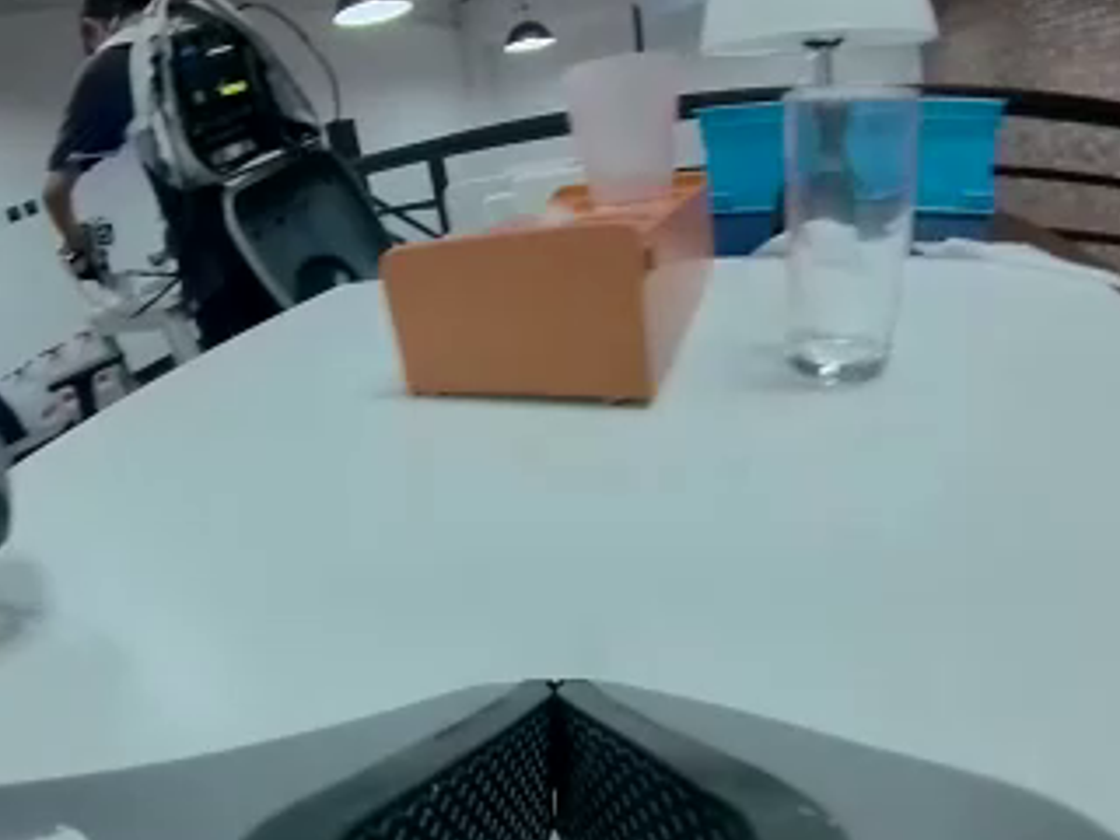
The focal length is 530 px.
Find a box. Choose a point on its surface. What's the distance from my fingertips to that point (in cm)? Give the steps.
Where the fingertips would meet: at (519, 678), depth ≈ 10.7 cm
Box: at (572, 302), depth ≈ 23.2 cm
Ahead = object depth - fingertip depth = 23.2 - 10.7 = 12.5 cm
Right of the fingertips ≈ 1.6 cm
Down from the fingertips ≈ -11.0 cm
Total distance = sqrt(ahead^2 + right^2 + down^2) = sqrt(12.5^2 + 1.6^2 + (-11.0)^2) = 16.7 cm
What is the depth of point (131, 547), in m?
0.21
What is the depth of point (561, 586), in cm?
15.7
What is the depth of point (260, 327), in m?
0.53
